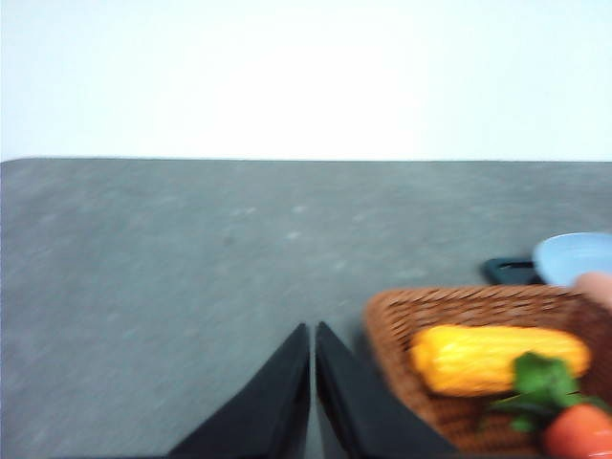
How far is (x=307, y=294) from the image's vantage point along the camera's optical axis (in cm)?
43.1

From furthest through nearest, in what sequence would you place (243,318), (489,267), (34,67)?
1. (34,67)
2. (489,267)
3. (243,318)

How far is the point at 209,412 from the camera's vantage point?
0.303m

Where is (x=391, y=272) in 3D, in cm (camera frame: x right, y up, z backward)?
(8.0, -4.7, -47.6)

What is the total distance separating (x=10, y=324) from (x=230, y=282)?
7.33 inches

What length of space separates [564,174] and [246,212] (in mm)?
607

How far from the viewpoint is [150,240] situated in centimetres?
49.6

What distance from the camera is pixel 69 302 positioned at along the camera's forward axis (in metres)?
0.393

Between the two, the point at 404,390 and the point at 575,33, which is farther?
the point at 575,33

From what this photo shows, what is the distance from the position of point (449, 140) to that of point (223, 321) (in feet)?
1.967

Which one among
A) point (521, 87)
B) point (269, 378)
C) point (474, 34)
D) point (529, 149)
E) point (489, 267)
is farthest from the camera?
point (529, 149)

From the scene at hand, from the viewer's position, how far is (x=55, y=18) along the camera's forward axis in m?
0.610

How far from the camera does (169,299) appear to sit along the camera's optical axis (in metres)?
0.407

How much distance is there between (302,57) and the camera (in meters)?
0.693

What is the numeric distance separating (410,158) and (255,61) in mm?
332

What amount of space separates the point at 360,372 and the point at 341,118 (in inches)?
27.45

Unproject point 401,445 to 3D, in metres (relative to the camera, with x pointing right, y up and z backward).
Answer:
(0.013, -0.035, -0.070)

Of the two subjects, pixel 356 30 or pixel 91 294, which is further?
pixel 356 30

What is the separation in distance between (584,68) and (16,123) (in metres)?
0.965

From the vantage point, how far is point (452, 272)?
0.485 metres

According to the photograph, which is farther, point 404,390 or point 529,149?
point 529,149

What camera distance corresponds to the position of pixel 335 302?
421mm

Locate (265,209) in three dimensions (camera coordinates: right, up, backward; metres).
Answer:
(-0.072, 0.026, -0.588)
